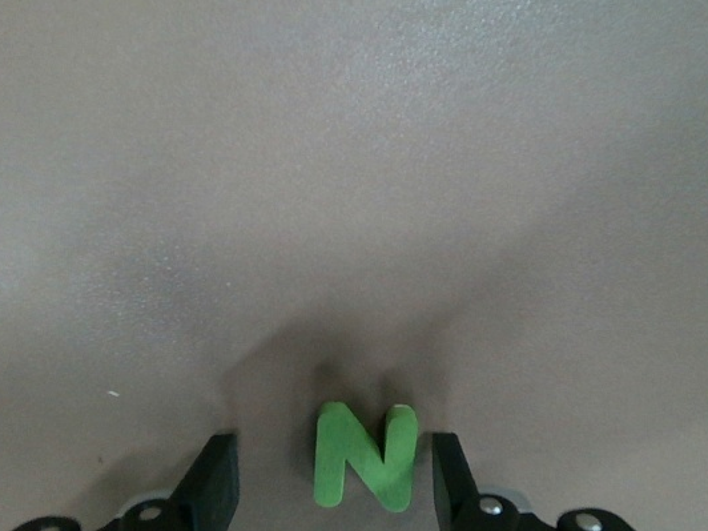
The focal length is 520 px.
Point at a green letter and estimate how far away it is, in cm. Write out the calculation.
Location: (345, 442)
Endpoints: (315, 452), (413, 459)
Size in pixels = √((413 - 315)² + (459 - 452)²) = 98 px
True size ≈ 2.8 cm
Distance = focal length × true size / size in pixels = 520 × 2.8 / 98 = 14.9 cm
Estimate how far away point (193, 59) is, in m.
0.140
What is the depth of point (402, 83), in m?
0.140
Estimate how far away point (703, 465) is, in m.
0.158
